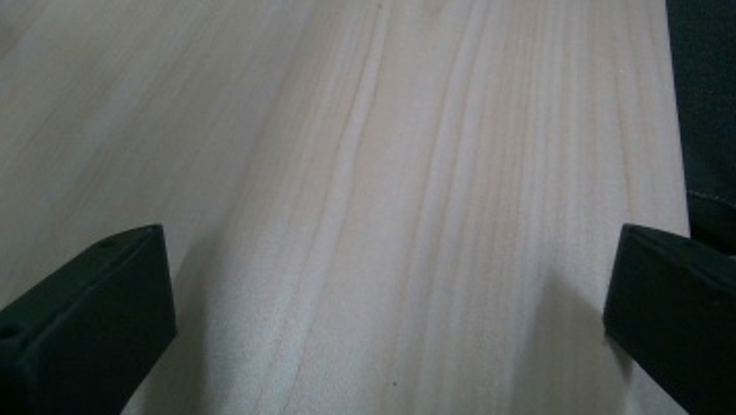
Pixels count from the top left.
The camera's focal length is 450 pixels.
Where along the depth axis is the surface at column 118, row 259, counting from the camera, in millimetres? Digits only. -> 68
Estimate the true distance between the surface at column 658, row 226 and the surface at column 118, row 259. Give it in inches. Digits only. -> 4.8
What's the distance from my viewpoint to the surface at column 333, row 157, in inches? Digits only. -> 4.7
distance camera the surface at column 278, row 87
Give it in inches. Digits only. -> 5.0
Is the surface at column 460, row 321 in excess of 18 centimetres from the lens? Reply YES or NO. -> NO
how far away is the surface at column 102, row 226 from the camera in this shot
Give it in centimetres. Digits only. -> 10.5
